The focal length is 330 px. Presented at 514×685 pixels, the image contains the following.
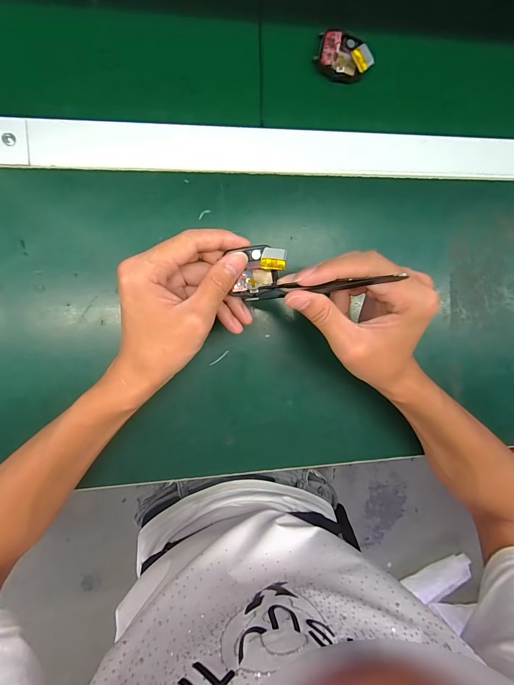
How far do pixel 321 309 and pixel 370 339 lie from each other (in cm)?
4.2

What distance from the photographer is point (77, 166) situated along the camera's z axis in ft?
0.967

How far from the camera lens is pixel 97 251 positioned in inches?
11.96

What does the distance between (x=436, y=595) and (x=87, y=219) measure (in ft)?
4.937

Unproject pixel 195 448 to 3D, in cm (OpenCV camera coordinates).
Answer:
(-6.3, 10.9, 33.7)

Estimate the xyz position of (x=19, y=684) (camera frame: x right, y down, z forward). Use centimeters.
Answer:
(-13.8, 19.9, 19.1)

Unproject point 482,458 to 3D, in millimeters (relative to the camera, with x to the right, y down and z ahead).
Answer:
(214, 110, 311)

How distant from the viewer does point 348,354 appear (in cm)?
23.9

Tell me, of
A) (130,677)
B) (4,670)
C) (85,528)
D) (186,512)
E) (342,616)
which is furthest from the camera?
(85,528)

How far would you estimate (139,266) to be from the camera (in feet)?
0.723

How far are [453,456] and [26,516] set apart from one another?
38.0 centimetres

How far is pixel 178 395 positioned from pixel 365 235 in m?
0.248

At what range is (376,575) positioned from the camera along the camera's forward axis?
325 millimetres

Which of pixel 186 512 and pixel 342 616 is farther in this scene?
pixel 186 512

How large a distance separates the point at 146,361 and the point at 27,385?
0.493 feet

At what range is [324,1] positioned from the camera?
1.187m

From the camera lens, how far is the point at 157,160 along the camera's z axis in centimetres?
30.4

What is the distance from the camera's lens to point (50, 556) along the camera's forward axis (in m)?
0.977

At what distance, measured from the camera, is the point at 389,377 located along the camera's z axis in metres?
0.262

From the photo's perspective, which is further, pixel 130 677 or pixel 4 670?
pixel 130 677

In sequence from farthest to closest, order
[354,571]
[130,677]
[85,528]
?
[85,528]
[354,571]
[130,677]

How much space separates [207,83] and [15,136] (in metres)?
0.177

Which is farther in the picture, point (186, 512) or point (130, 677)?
point (186, 512)
